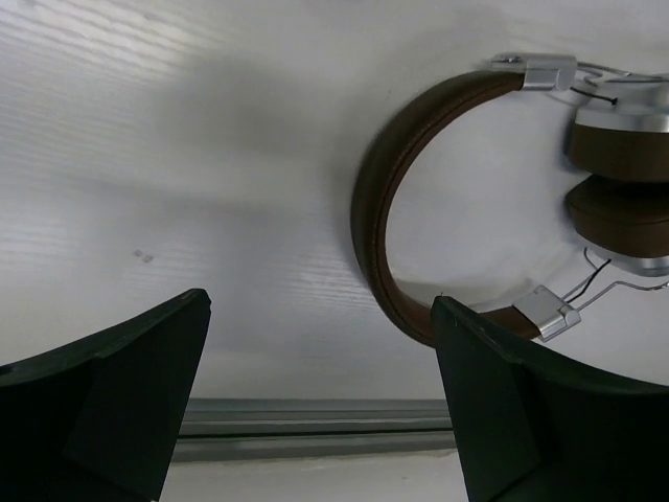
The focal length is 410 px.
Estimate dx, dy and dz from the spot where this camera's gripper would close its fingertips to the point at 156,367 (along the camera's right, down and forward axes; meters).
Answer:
(-0.041, 0.013, -0.041)

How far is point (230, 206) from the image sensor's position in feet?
0.646

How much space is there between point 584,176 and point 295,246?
188 mm

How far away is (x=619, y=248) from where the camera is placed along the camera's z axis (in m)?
0.223

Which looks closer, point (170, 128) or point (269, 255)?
point (170, 128)

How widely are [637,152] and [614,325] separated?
0.591 feet

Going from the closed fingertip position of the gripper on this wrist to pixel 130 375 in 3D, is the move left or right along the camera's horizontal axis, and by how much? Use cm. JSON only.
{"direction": "left", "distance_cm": 4.2}

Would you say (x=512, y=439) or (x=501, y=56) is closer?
(x=512, y=439)

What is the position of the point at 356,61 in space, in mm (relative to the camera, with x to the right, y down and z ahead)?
(10, -90, 189)

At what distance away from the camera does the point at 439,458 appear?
0.311 m

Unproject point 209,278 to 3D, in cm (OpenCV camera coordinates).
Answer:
(-6.3, 1.2, 20.7)

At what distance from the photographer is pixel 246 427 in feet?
0.823

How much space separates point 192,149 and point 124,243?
54 millimetres

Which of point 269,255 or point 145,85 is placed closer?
point 145,85

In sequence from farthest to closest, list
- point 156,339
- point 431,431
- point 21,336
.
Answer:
point 431,431 > point 21,336 > point 156,339

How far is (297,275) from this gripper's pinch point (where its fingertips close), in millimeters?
74

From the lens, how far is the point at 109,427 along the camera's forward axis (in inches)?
3.40

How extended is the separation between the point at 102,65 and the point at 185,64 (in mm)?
31

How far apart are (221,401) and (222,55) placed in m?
0.182

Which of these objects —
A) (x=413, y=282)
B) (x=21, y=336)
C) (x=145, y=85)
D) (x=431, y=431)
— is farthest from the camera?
(x=431, y=431)

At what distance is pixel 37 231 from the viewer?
17.6cm

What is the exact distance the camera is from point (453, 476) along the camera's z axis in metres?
0.323

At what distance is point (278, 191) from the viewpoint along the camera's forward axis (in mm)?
201

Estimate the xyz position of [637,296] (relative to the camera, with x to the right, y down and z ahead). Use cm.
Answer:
(23.5, 3.2, 31.5)

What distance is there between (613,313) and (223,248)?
29.6cm

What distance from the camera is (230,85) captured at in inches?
6.98

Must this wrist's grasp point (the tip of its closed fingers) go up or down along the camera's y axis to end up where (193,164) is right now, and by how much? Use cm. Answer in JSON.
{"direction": "up", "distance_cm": 5.7}
